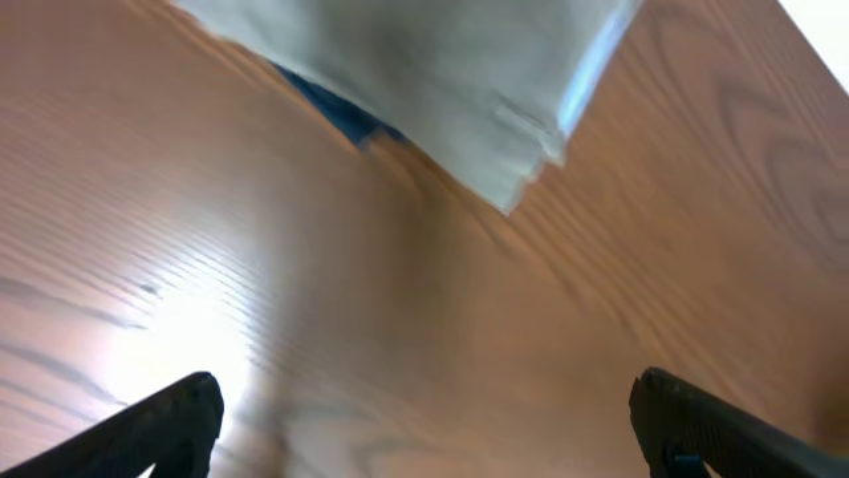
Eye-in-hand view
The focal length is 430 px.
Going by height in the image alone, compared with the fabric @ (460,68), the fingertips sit lower.
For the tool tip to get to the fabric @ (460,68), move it 2 centimeters right, 5 centimeters up and 22 centimeters forward.
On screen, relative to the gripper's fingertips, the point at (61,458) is lower.
